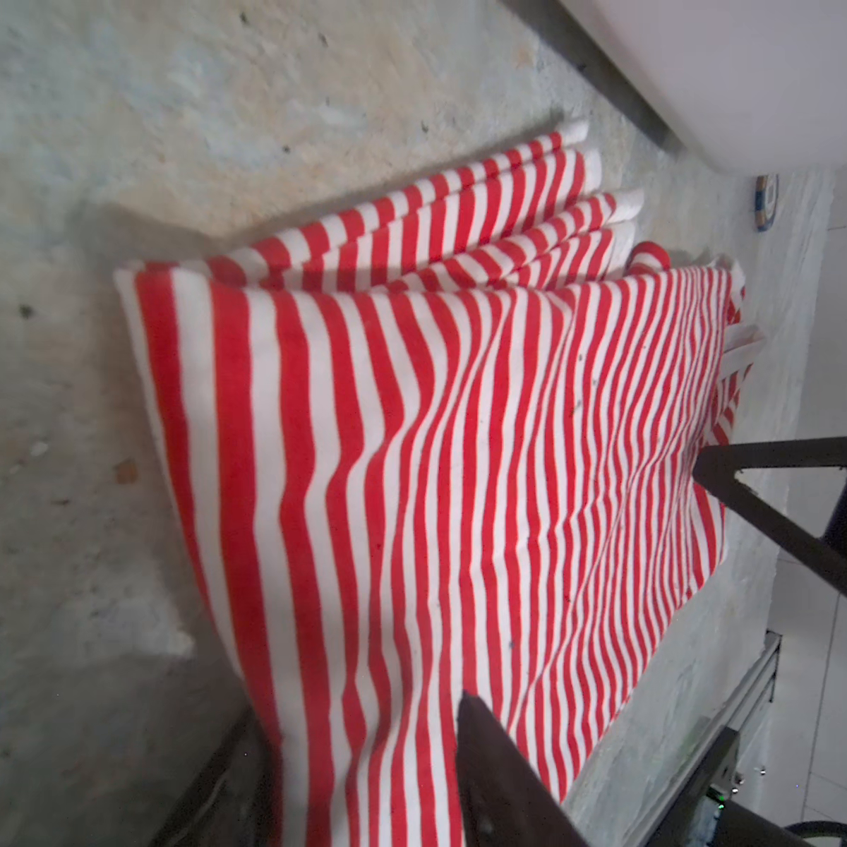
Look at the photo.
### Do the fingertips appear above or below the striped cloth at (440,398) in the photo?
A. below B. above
A

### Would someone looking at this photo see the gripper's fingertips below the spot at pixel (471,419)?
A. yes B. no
A

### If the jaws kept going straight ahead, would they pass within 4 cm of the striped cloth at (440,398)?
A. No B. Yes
A

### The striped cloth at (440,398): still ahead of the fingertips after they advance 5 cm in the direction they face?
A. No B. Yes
A

